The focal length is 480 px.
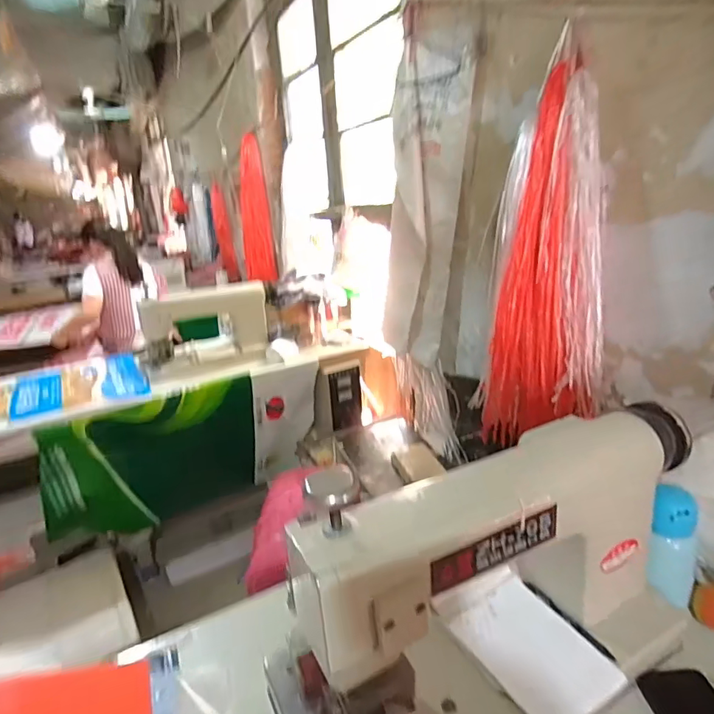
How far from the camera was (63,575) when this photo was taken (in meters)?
1.41

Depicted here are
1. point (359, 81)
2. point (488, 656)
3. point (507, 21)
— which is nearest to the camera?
point (488, 656)

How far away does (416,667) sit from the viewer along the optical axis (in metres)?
0.56

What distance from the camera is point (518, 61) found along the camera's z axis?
117.7 centimetres

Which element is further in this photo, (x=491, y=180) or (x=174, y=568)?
(x=174, y=568)

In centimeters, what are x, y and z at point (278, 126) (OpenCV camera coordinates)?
(-41.1, -120.1, 249.8)

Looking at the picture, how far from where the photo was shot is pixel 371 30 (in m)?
1.74

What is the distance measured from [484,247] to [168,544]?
1491 mm

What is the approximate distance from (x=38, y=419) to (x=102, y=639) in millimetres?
625

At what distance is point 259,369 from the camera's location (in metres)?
1.69

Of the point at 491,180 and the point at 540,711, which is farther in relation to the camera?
the point at 491,180

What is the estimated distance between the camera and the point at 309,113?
2.26 meters

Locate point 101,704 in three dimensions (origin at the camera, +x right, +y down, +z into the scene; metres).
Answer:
(-0.302, 0.411, 0.566)

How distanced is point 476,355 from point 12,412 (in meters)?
1.38

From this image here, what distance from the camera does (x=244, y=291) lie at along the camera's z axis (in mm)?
1778

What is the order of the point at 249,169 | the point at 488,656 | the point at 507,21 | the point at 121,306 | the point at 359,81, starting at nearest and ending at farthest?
the point at 488,656, the point at 507,21, the point at 359,81, the point at 121,306, the point at 249,169

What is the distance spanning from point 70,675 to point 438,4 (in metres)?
1.63

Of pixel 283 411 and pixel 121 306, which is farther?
pixel 121 306

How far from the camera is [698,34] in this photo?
2.751 feet

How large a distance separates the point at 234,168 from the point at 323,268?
83.9 cm

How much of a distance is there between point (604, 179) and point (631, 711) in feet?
3.05

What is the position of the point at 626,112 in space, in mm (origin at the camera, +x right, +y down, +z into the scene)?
(541, -491, 962)

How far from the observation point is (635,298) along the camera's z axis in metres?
1.02
